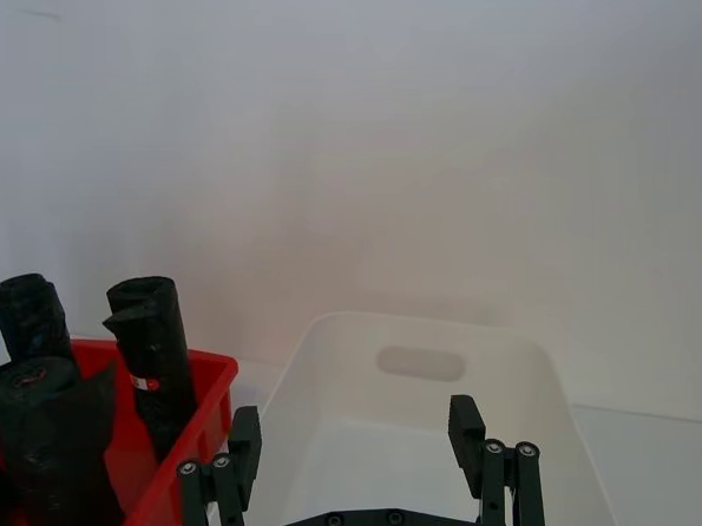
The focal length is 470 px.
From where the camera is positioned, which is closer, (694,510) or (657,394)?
(694,510)

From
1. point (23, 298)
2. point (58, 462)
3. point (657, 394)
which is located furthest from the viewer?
point (657, 394)

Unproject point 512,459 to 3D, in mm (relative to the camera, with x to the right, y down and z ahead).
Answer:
(48, 59, 137)

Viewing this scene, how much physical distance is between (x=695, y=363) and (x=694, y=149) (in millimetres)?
205

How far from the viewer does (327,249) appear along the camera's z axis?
0.462 m

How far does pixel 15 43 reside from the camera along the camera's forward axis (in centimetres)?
43.4

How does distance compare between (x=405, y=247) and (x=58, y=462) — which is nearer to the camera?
(x=58, y=462)

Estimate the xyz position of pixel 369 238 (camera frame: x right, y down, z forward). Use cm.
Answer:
(1.8, -2.3, 45.0)

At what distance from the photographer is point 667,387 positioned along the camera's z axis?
45.3 centimetres

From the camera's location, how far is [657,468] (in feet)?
1.332

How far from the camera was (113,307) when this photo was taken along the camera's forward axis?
0.326m

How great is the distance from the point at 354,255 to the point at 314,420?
0.160 metres

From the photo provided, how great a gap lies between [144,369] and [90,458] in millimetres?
90

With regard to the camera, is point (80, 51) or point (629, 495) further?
point (80, 51)

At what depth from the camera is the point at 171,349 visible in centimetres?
34.4

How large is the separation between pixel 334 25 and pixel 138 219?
279 mm

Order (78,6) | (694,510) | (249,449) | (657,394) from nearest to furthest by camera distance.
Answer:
(249,449) → (694,510) → (78,6) → (657,394)

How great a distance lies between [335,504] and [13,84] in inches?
19.43

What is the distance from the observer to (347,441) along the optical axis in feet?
1.350

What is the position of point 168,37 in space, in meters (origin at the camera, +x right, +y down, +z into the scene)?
(-0.162, -0.200, 0.408)

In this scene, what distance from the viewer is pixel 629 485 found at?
1.279 ft

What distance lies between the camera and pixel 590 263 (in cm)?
42.0

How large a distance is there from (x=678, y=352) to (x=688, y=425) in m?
0.081
